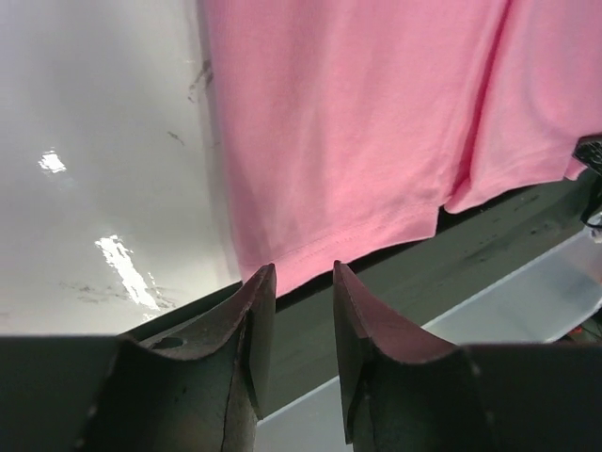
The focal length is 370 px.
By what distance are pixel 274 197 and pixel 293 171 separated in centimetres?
1.3

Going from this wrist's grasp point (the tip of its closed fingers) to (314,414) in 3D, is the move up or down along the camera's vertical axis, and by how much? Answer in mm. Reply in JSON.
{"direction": "down", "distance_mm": 146}

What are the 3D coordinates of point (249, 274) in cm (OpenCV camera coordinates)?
(-2.6, 2.1, 16.9)

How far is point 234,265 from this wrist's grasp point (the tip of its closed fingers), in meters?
0.036

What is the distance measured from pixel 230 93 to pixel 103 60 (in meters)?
0.036

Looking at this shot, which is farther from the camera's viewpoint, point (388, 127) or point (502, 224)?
point (502, 224)

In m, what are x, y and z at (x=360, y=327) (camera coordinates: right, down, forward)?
(0.013, 0.024, 0.088)

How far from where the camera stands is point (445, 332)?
36.3 cm

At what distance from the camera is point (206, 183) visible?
0.134 metres

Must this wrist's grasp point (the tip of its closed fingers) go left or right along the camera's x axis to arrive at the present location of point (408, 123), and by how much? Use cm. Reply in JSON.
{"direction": "right", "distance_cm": 4.6}

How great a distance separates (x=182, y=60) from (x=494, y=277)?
32.4 centimetres

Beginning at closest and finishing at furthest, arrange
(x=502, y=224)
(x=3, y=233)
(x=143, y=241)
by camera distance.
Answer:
(x=3, y=233) < (x=143, y=241) < (x=502, y=224)

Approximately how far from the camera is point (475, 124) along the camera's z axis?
18.6 cm

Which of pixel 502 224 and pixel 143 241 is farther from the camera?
pixel 502 224

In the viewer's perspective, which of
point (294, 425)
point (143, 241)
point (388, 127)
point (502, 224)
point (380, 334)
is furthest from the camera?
point (294, 425)

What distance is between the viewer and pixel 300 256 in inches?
6.93

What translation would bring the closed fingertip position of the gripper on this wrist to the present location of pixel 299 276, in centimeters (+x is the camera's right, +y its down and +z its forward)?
(-0.2, 0.5, 3.4)

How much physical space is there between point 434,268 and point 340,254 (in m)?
0.109

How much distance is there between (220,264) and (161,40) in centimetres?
9.2

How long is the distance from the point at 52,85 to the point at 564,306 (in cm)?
70.3

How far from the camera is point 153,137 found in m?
0.115

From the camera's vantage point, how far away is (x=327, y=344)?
252 millimetres

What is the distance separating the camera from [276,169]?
14.0 centimetres

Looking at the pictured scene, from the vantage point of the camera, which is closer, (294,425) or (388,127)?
(388,127)

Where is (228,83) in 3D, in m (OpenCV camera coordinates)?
(-0.024, -0.045, 0.113)

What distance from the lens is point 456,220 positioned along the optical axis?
0.245 m

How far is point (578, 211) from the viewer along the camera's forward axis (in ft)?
1.123
